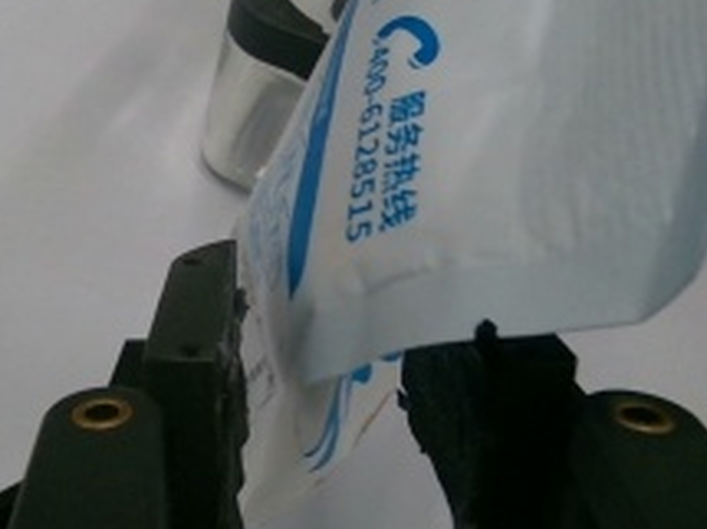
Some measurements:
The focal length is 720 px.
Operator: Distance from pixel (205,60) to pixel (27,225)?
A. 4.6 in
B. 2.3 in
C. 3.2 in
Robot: A
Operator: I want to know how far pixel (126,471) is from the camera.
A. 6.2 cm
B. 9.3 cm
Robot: A
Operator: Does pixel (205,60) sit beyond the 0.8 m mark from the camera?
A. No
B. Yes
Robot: A
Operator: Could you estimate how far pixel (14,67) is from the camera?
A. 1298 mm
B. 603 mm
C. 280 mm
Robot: C
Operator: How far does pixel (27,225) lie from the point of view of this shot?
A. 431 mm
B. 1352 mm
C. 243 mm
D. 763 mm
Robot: C
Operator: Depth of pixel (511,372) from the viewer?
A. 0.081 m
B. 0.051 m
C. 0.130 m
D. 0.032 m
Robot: A
